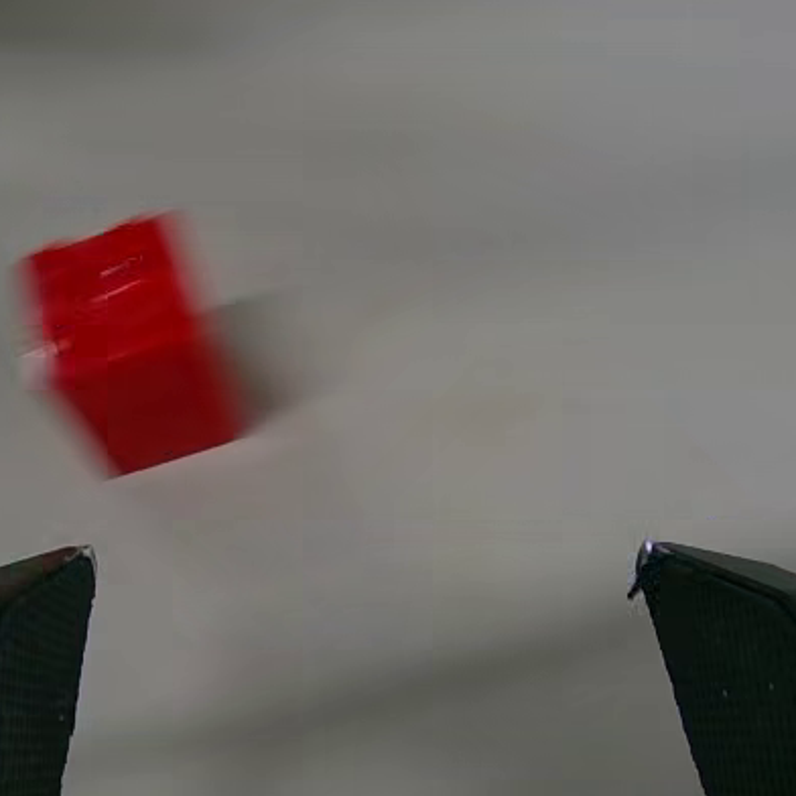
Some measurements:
length the red cube near column 133, row 364 please
4.2 centimeters
How wide do my fingers need to spread to hold the red cube near column 133, row 364?
2.7 centimeters
